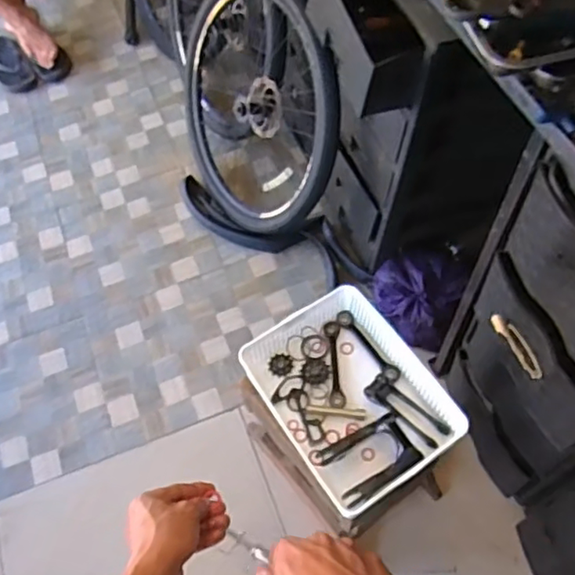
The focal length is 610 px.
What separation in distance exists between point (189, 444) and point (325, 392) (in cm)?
54.2

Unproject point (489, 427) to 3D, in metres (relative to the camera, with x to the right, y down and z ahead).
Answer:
(0.427, 0.296, 1.285)

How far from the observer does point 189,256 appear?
68.43 inches

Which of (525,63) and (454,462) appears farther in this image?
(454,462)

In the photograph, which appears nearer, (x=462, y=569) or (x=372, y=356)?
(x=372, y=356)

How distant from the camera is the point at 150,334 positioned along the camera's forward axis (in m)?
1.610

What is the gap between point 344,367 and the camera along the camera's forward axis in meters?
1.092

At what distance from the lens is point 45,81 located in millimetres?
2151

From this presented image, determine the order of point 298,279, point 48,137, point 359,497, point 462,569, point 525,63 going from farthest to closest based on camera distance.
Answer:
point 48,137 → point 298,279 → point 462,569 → point 359,497 → point 525,63

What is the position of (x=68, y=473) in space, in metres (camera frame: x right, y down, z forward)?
(-0.513, 0.436, 1.422)

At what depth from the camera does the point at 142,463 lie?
1.457 meters

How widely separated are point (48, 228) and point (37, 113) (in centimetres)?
50.2

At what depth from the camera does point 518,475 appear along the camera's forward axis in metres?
1.244

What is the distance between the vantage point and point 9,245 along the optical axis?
5.857 ft

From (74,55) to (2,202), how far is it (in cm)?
69.5

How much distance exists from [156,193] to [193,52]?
42.4 cm

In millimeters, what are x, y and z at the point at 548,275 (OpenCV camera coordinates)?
(365, -17, 848)

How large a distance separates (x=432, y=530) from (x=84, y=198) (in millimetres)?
1345

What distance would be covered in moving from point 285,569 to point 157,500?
0.193 metres

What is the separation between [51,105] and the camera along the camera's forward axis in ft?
6.848

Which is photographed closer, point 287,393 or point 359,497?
point 359,497

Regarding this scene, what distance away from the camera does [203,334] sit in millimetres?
1604

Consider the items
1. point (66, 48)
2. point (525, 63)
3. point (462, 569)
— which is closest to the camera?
point (525, 63)
